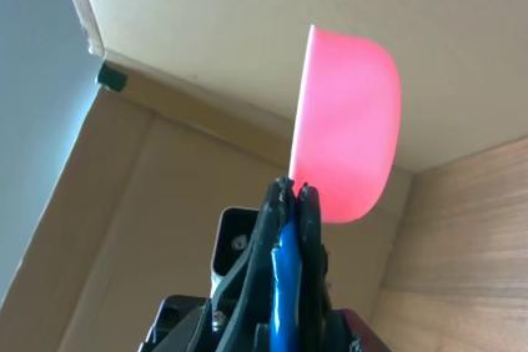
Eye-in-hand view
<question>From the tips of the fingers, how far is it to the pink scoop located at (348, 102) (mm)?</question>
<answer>Close to 71 mm.</answer>
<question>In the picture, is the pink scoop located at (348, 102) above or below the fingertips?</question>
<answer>The pink scoop located at (348, 102) appears above the fingertips in the picture.</answer>
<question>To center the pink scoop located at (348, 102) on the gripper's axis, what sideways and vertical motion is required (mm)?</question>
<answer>You'd move 23 mm to the right and 40 mm up.</answer>
